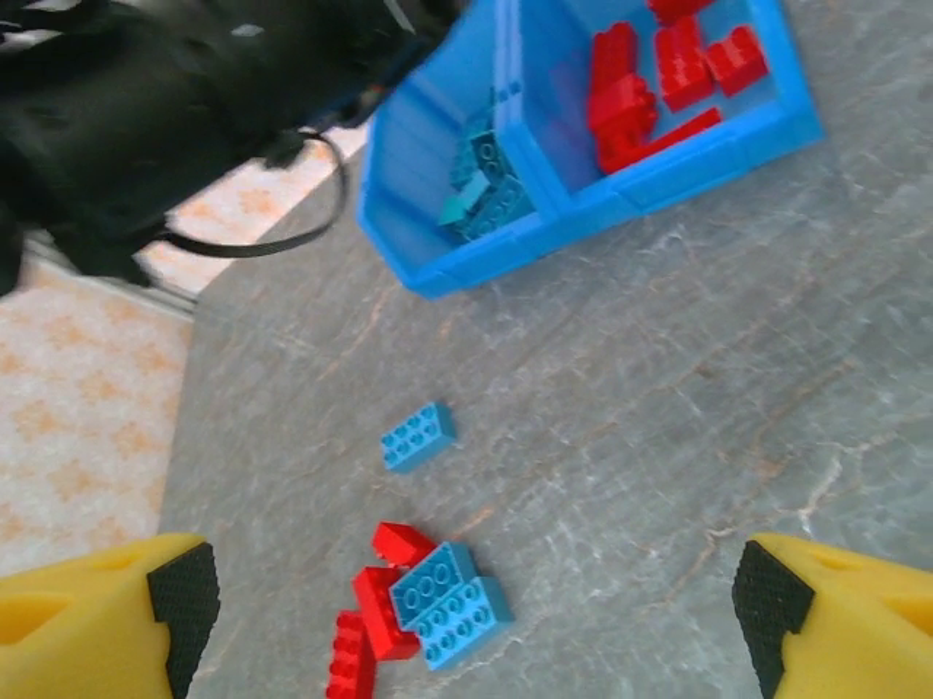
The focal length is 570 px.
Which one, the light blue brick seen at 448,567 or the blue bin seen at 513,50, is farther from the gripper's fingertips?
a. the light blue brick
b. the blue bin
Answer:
b
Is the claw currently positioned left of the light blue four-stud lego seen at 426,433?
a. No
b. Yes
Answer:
a
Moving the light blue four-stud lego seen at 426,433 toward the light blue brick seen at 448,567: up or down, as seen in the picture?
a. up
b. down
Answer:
b
